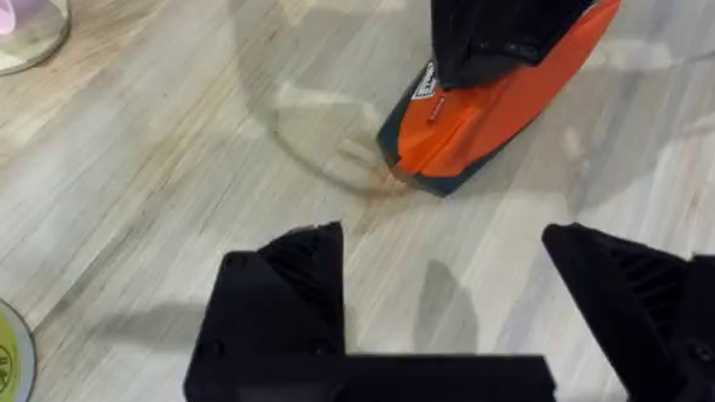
<question>So how far is the surface at (360, 341) from the surface at (696, 139), in centimeters? Digits only.</question>
<answer>38.1</answer>
<question>Quick one: depth of the surface at (668, 212), in centimeters? Digits only.</question>
<answer>40.1</answer>
<question>The surface at (360, 341): less than 10 cm from camera? Yes or no?</question>
<answer>no</answer>
<question>Let me know the depth of the surface at (696, 139). Give it in centimeters. Digits only.</question>
<answer>43.3</answer>
